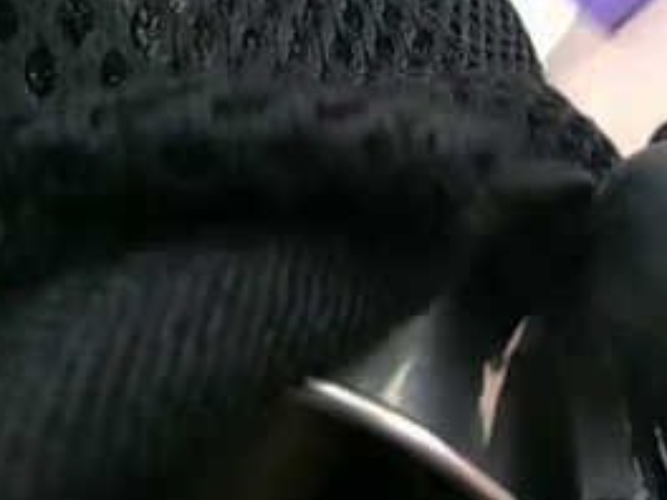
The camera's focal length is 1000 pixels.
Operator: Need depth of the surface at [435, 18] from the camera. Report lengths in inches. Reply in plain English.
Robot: The surface at [435, 18] sits about 3.5 inches away.
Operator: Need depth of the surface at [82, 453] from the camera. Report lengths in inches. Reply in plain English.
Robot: The surface at [82, 453] sits about 2.4 inches away.
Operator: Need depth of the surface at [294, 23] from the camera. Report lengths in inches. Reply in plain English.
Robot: The surface at [294, 23] sits about 2.9 inches away.
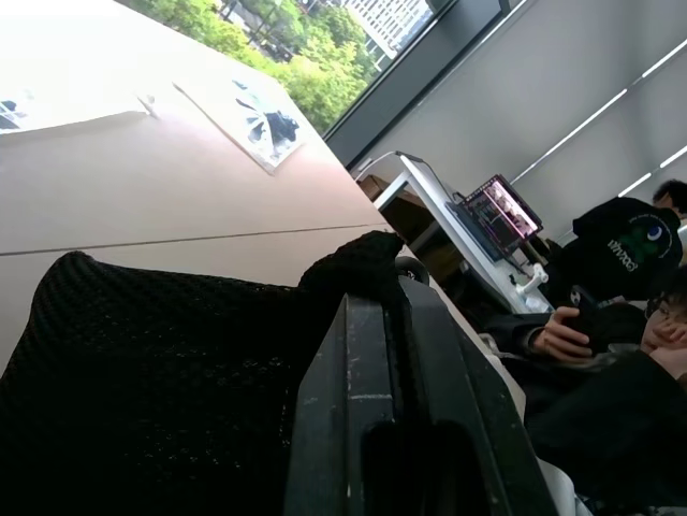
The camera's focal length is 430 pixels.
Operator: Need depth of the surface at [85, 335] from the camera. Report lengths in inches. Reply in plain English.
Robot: The surface at [85, 335] sits about 4.4 inches away.
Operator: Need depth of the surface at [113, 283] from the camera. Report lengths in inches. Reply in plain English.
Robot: The surface at [113, 283] sits about 4.5 inches away.
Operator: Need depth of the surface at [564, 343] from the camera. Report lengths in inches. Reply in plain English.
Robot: The surface at [564, 343] sits about 34.8 inches away.
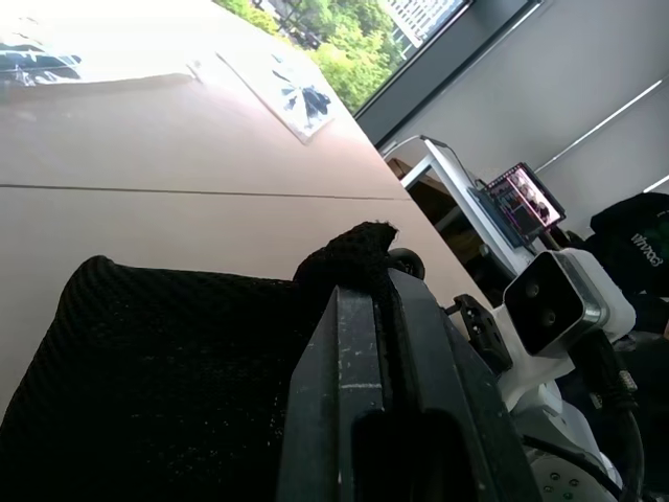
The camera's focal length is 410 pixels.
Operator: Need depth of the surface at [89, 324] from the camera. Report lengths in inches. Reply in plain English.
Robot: The surface at [89, 324] sits about 4.6 inches away.
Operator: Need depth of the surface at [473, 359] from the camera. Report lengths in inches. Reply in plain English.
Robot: The surface at [473, 359] sits about 2.7 inches away.
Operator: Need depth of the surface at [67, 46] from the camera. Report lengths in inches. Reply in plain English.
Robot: The surface at [67, 46] sits about 11.9 inches away.
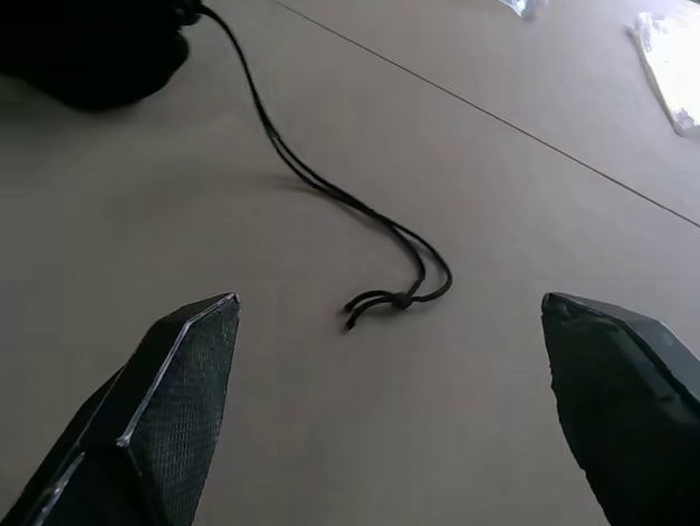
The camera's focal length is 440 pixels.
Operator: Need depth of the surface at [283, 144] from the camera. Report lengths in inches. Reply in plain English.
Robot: The surface at [283, 144] sits about 9.6 inches away.
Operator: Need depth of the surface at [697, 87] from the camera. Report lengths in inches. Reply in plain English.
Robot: The surface at [697, 87] sits about 14.9 inches away.
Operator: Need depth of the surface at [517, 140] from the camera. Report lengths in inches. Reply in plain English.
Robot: The surface at [517, 140] sits about 11.5 inches away.
